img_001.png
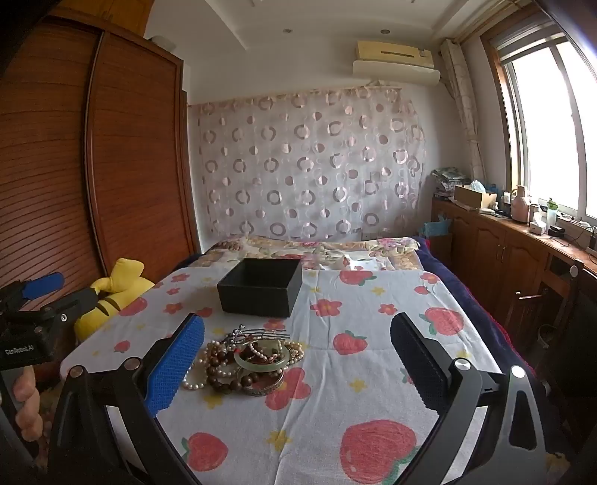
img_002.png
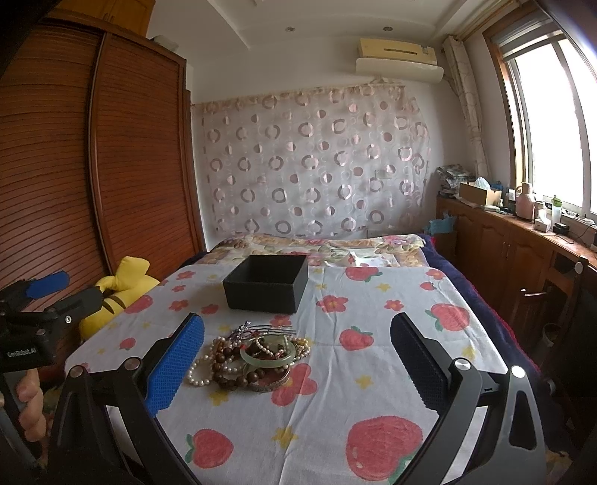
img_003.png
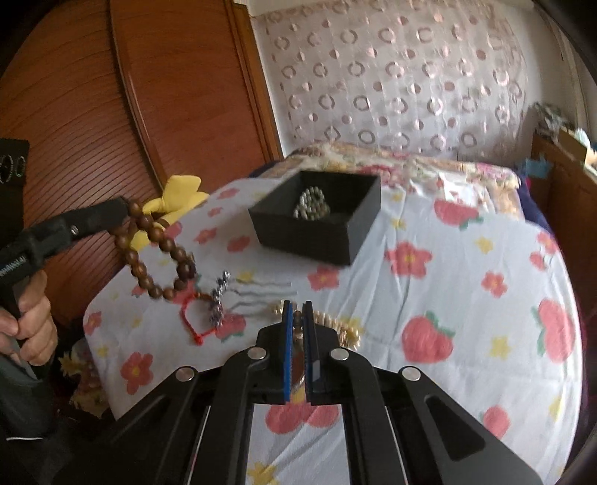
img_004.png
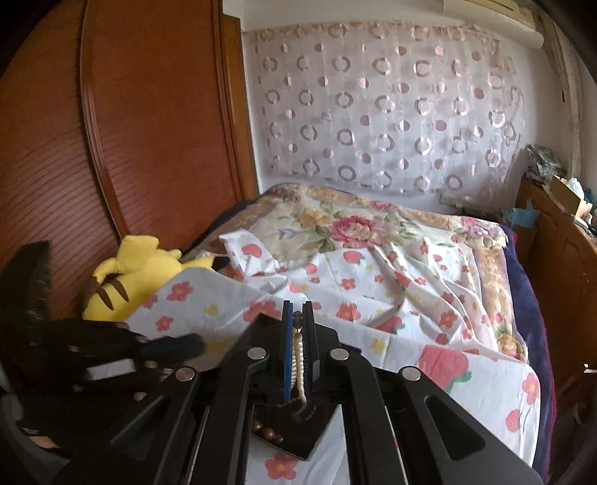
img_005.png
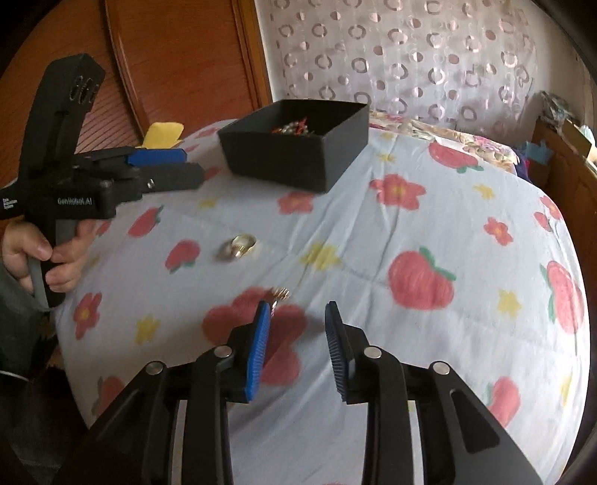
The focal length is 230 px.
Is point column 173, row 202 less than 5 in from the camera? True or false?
false
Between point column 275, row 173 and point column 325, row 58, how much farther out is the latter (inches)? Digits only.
48.3
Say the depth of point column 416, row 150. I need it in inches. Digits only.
9.7
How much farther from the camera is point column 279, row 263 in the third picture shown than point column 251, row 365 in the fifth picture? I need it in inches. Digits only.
8.0
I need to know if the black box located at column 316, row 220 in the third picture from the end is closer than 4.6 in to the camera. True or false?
false
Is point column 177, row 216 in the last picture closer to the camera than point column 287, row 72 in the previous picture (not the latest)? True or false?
true
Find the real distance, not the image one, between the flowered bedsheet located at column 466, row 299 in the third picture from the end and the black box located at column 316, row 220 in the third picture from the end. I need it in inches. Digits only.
6.7
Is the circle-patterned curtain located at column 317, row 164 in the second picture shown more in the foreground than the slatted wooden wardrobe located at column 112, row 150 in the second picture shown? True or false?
false
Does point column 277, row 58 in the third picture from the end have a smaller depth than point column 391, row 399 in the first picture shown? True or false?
false
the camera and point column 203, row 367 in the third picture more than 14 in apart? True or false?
false
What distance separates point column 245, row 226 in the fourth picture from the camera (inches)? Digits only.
39.4
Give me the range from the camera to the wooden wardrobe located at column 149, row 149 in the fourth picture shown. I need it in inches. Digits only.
26.9
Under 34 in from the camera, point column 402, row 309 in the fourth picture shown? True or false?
true
